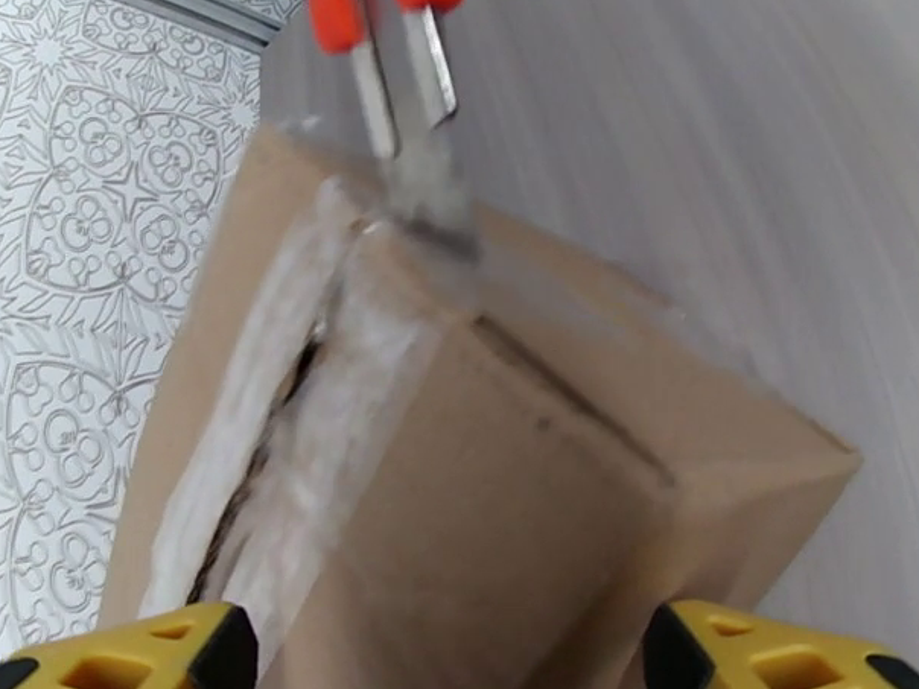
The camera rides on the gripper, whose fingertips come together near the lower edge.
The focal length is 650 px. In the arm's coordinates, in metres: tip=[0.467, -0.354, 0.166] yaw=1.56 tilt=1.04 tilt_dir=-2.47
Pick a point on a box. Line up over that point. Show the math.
Box: pixel (483, 496)
Spot straight below the gripper: (457, 645)
Gap right in the picture: about 0.010 m
Gap up in the picture: about 0.024 m
Picture right, in the arm's axes = (cos(yaw), sin(yaw)) = (cos(1.56), sin(1.56)) = (0.011, 1.000)
Picture up, in the arm's axes = (-sin(yaw), cos(yaw)) = (-1.000, 0.011)
Move = gap right * picture right + gap up * picture up = 0.010 * (0.011, 1.000) + 0.024 * (-1.000, 0.011) = (-0.024, 0.010) m
Target = tip + move = (0.467, -0.354) + (-0.024, 0.010) = (0.443, -0.344) m
Length of the move = sqrt((-0.024)^2 + 0.010^2) = 0.026 m
Lined up already (within 0.02 m)? 0.026 >= 0.02, so no
